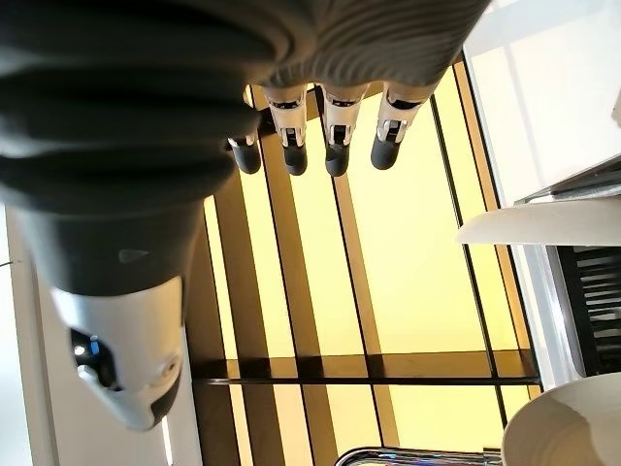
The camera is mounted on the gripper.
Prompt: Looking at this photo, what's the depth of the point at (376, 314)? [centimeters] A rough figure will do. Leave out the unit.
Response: 102

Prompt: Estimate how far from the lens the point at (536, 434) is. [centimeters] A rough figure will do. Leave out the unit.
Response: 28

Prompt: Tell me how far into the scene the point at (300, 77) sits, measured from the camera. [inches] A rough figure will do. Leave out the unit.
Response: 4

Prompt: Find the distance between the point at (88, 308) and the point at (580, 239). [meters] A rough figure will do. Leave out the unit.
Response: 0.21

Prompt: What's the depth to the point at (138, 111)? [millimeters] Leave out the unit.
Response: 49

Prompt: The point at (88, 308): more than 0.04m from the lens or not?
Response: yes

